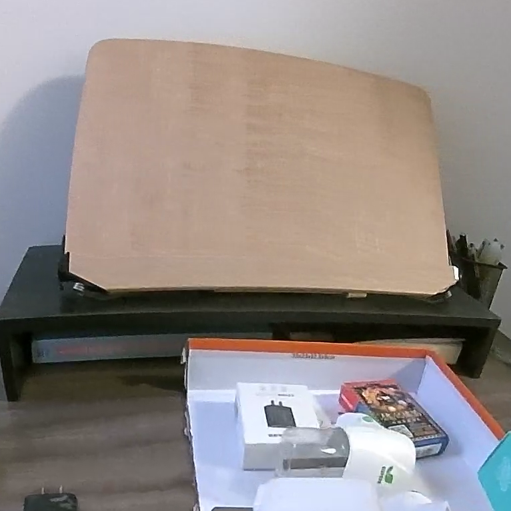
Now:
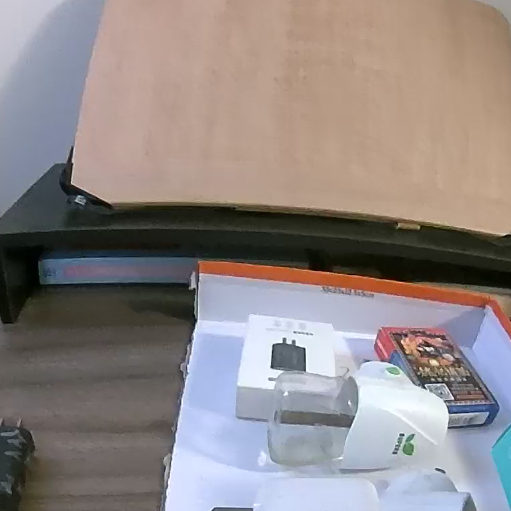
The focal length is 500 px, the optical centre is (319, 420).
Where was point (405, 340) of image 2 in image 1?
[365, 392]
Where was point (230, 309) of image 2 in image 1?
[217, 378]
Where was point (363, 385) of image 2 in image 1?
[350, 432]
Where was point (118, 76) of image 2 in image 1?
[100, 168]
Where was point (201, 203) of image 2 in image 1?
[186, 288]
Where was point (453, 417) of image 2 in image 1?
[417, 450]
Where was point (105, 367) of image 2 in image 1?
[117, 437]
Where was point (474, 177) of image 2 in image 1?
[407, 245]
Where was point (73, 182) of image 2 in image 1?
[71, 270]
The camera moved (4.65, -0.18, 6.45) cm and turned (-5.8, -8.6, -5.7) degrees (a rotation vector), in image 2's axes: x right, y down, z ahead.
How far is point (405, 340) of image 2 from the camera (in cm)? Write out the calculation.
In image 1: (365, 392)
Lens distortion: small
With the camera's turn undone = (365, 392) rotated by (5.8, 8.6, 5.7) degrees = (448, 348)
Disparity in x = 448 - 405 = 43 px
Pixels from centre = 448 - 319 = 129 px
Depth = (focal length * move right - pixels from centre * move ahead) / disparity = (500 * 4.65 - 129 * 6.45) / 43 = (2325 - 832.05) / 43 = 1492.95 / 43 = 34.7 cm
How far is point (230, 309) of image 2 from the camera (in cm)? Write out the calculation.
In image 1: (217, 378)
Lens distortion: small
With the camera's turn undone = (217, 378) rotated by (5.8, 8.6, 5.7) degrees = (300, 321)
Disparity in x = 300 - 230 = 70 px
Pixels from centre = 300 - 319 = -19 px
Depth = (focal length * move right - pixels from centre * move ahead) / disparity = (500 * 4.65 - (-19) * 6.45) / 70 = (2325 - (-122.55)) / 70 = 2447.55 / 70 = 35.0 cm
